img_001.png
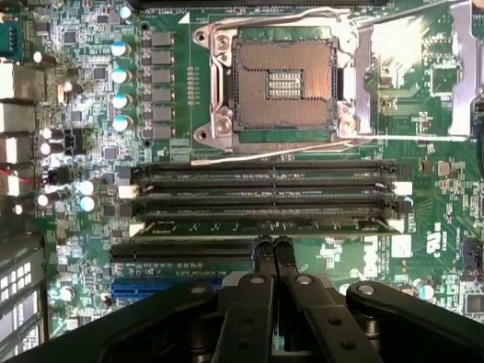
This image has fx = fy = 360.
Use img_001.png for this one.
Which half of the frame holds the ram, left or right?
Right

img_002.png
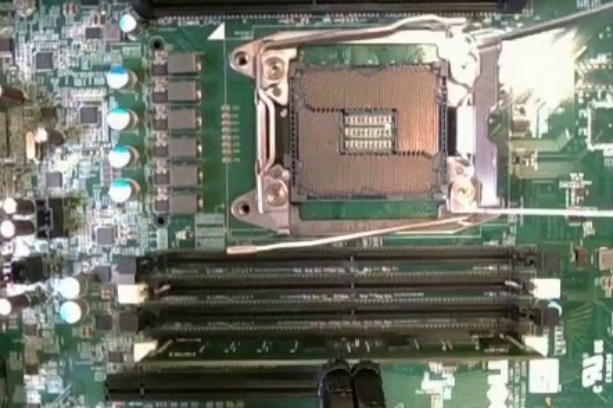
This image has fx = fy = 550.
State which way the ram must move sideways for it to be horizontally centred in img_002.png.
Left

